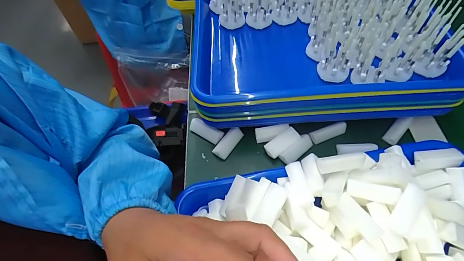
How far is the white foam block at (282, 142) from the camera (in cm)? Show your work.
Opposite edges: (267, 154), (296, 130)
True size: about 4.7 cm
Apparent size = sqrt((296 - 267)^2 + (154 - 130)^2) = 38 px
Focal length: about 270 px
Depth = focal length * true size / apparent size = 270 * 4.7 / 38 = 33.4 cm
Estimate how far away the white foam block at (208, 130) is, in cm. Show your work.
Opposite edges: (190, 122), (221, 139)
True size: about 4.7 cm
Apparent size = sqrt((221 - 190)^2 + (139 - 122)^2) = 35 px
Depth = focal length * true size / apparent size = 270 * 4.7 / 35 = 36.3 cm
